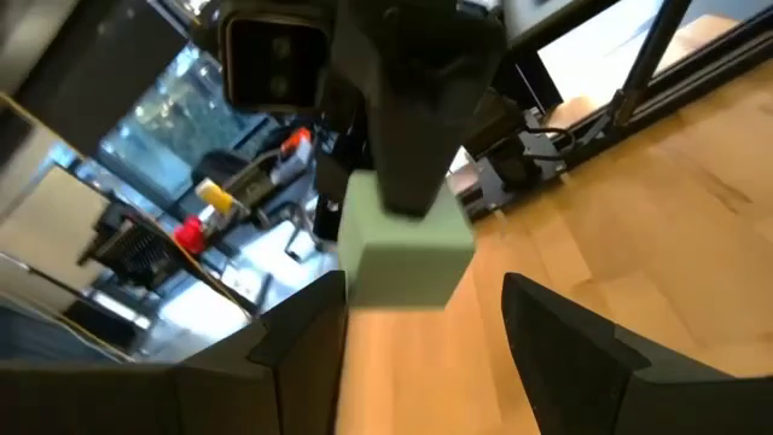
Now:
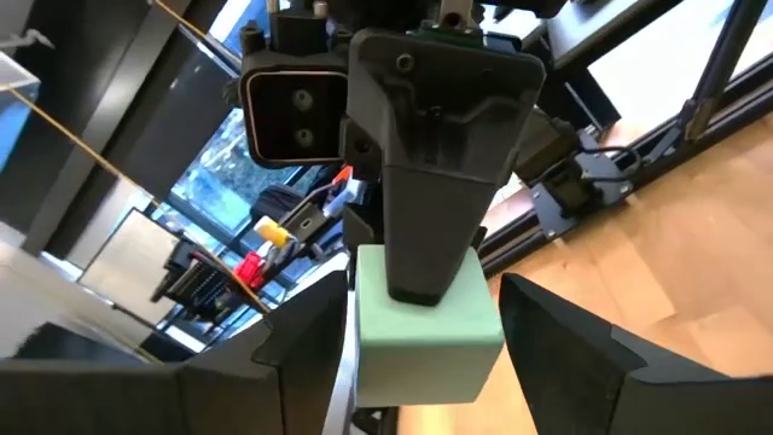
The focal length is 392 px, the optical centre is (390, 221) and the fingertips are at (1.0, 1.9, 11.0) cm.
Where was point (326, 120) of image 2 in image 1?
[299, 73]
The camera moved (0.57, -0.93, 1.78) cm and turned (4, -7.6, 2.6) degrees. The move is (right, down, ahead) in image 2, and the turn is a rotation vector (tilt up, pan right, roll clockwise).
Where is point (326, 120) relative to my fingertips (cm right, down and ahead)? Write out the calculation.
Match in image 1: (299, 73)
Lens distortion: small, but the parallax is too slight for a reliable depth
Estimated depth ≈ 17.4 cm
Right of the camera = (x − centre x) × depth ÷ focal length = (326 − 390) × 17.4 ÷ 392 = -2.8 cm
Down from the camera = (y − centre y) × depth ÷ focal length = (120 − 221) × 17.4 ÷ 392 = -4.5 cm
From the fingertips = (right, down, depth) − fingertips = (-2.8, -4.5, 17.4) − (1.0, 1.9, 11.0) = (-3.8, -6.4, 6.4) cm
Is that point where the fingertips would close? no
